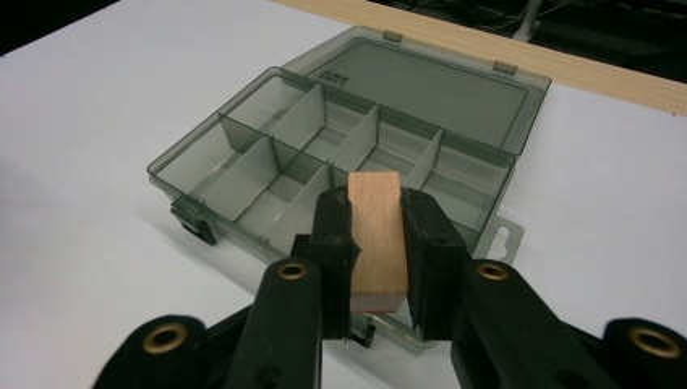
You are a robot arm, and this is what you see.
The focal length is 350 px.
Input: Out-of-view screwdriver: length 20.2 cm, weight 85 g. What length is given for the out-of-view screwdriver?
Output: 20.2 cm
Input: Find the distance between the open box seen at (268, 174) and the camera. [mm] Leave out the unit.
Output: 252
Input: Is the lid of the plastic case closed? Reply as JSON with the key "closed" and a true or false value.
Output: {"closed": false}
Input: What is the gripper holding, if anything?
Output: A small wooden block
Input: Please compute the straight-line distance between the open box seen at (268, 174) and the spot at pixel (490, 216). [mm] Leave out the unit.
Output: 149
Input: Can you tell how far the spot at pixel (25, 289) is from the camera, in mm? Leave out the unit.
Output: 219
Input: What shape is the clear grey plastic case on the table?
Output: Rectangular
